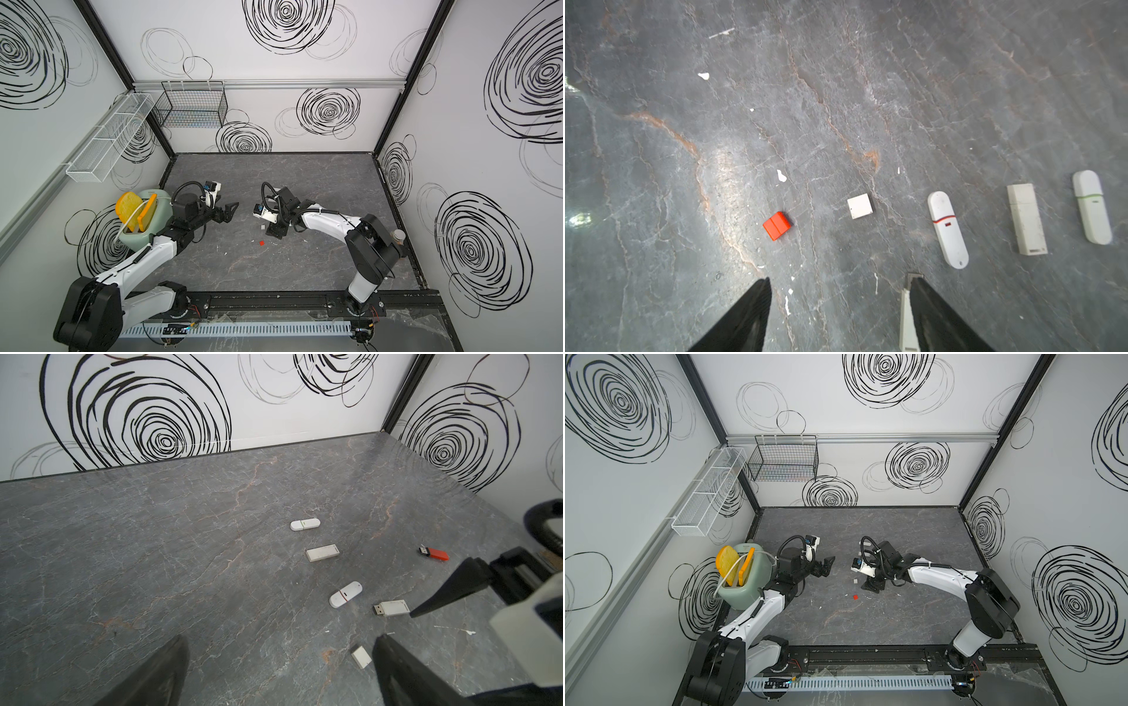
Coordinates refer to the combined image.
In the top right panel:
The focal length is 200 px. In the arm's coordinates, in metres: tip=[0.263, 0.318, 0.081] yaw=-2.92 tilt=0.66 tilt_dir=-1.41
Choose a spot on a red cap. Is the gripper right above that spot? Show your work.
Red cap: at (776, 225)
Where the gripper would land: (837, 257)
Offset right in the image ≈ -0.050 m
Offset up in the image ≈ 0.024 m
Image right, in the arm's axes = (cos(yaw), sin(yaw)) = (cos(-2.92), sin(-2.92)) = (-0.976, -0.220)
Image up, in the arm's axes = (-sin(yaw), cos(yaw)) = (0.220, -0.976)
Move = offset right × image right + offset up × image up = -0.050 × (-0.976, -0.220) + 0.024 × (0.220, -0.976) = (0.054, -0.012) m
New position = tip + move = (0.263, 0.318) + (0.054, -0.012) = (0.317, 0.306) m
Distance to move = √(0.054² + (-0.012)²) = 0.055 m
Lined up (within 0.02 m)? 0.055 ≥ 0.02, so no
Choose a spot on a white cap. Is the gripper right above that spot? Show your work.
White cap: at (860, 206)
Where the gripper would land: (837, 257)
Offset right in the image ≈ 0.018 m
Offset up in the image ≈ 0.039 m
Image right, in the arm's axes = (cos(yaw), sin(yaw)) = (cos(-2.92), sin(-2.92)) = (-0.976, -0.220)
Image up, in the arm's axes = (-sin(yaw), cos(yaw)) = (0.220, -0.976)
Move = offset right × image right + offset up × image up = 0.018 × (-0.976, -0.220) + 0.039 × (0.220, -0.976) = (-0.009, -0.042) m
New position = tip + move = (0.263, 0.318) + (-0.009, -0.042) = (0.254, 0.276) m
Distance to move = √((-0.009)² + (-0.042)²) = 0.043 m
Lined up (within 0.02 m)? 0.043 ≥ 0.02, so no
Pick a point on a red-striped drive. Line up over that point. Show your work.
Red-striped drive: at (947, 230)
Where the gripper would land: (837, 257)
Offset right in the image ≈ 0.092 m
Offset up in the image ≈ 0.021 m
Image right, in the arm's axes = (cos(yaw), sin(yaw)) = (cos(-2.92), sin(-2.92)) = (-0.976, -0.220)
Image up, in the arm's axes = (-sin(yaw), cos(yaw)) = (0.220, -0.976)
Move = offset right × image right + offset up × image up = 0.092 × (-0.976, -0.220) + 0.021 × (0.220, -0.976) = (-0.085, -0.041) m
New position = tip + move = (0.263, 0.318) + (-0.085, -0.041) = (0.178, 0.277) m
Distance to move = √((-0.085)² + (-0.041)²) = 0.094 m
Lined up before moving (within 0.02 m)? 0.094 ≥ 0.02, so no
